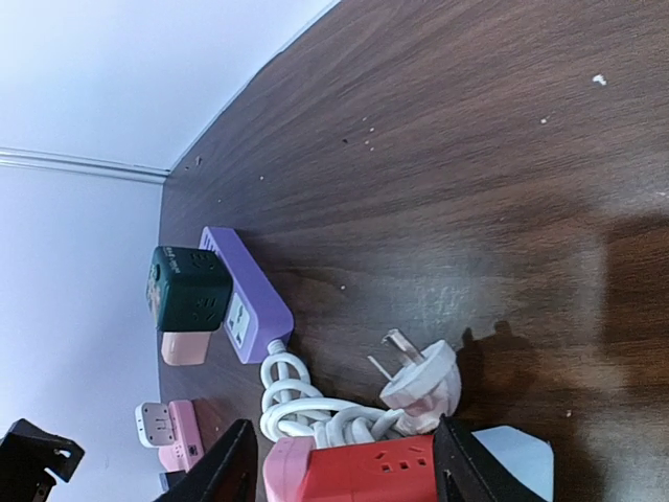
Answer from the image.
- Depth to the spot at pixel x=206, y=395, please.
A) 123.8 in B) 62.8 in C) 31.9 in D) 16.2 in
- D)
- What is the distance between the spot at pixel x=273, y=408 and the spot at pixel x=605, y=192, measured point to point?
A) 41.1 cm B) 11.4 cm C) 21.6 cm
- C)
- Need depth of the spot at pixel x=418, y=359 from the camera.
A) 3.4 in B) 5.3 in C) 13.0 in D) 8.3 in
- B)
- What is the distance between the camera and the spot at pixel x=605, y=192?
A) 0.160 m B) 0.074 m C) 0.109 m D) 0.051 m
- C)
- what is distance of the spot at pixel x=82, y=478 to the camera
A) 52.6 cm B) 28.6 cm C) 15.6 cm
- A)
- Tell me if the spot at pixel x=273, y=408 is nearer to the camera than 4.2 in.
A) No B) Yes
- A)
